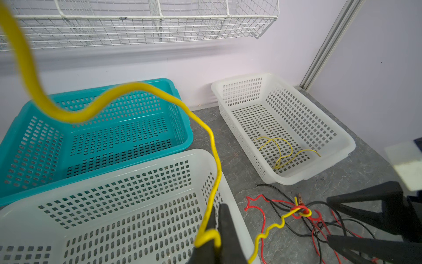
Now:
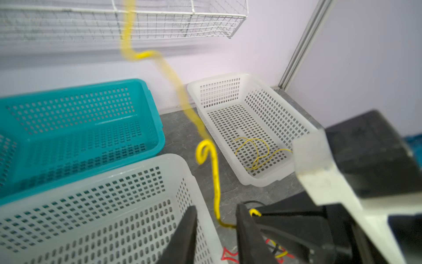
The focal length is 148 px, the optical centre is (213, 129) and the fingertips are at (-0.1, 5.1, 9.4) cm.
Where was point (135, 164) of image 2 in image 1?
[168, 157]
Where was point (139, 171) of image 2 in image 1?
[170, 163]
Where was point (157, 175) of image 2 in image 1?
[185, 168]
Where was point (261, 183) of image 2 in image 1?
[287, 181]
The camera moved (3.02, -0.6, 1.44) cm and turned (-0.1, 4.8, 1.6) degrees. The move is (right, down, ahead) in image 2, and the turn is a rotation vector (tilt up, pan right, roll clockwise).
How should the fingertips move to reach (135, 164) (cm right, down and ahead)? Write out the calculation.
Same point in image 1: (168, 157)
Lens distortion: small
Without the rotation = (168, 157) rotated by (0.1, -4.8, -1.6) degrees = (155, 159)
Disparity in x = 155 − 135 = 20 px
Pixels from centre = 155 − 213 = -58 px
Depth = (focal length × move right − pixels from centre × move ahead) ÷ disparity = (148 × 3.02 − (-58) × 1.44) ÷ 20 = (446.96 − (-83.52)) ÷ 20 = 530.48 ÷ 20 = 26.5 cm
Right of the camera ≈ -14.0 cm
Down from the camera ≈ 5.8 cm
From the fingertips = (right, down, depth) − fingertips = (-14.0, 5.8, 26.5) − (-0.1, 5.1, 9.4) = (-13.9, 0.7, 17.1) cm
Between the fingers? no
